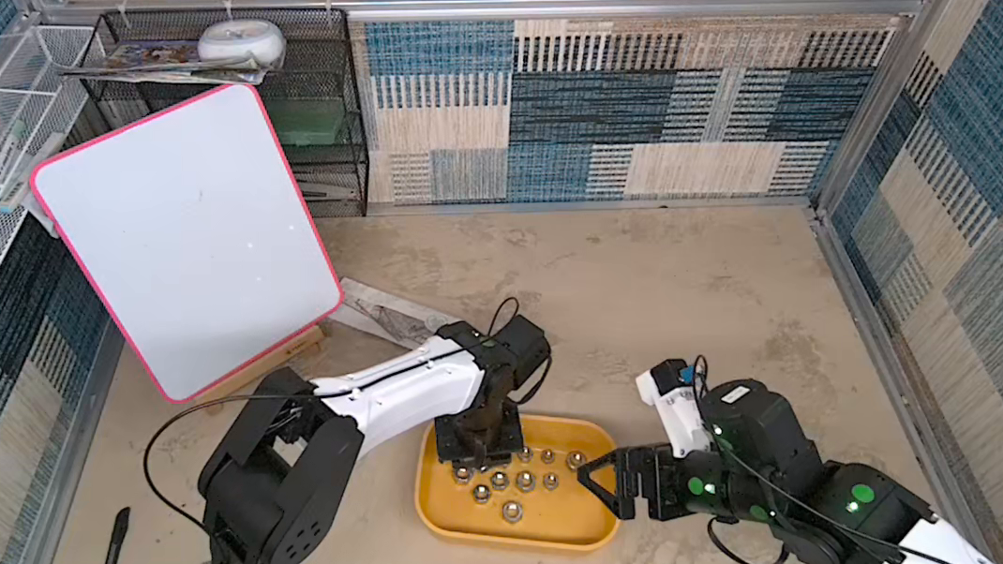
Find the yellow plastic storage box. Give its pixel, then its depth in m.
(535, 498), 0.905 m
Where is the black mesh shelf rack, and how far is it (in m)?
(142, 72), 0.807 m
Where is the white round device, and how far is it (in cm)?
(260, 45), 89.5 cm
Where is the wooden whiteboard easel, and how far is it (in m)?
(315, 337), 1.007 m
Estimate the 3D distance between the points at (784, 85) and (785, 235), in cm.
25.4
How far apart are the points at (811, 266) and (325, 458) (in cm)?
93.2
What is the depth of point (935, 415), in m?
1.01
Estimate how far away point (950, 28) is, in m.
0.95
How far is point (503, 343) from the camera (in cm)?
77.3
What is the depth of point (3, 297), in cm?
88.9
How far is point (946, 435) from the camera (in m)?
0.98
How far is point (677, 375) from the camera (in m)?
0.69
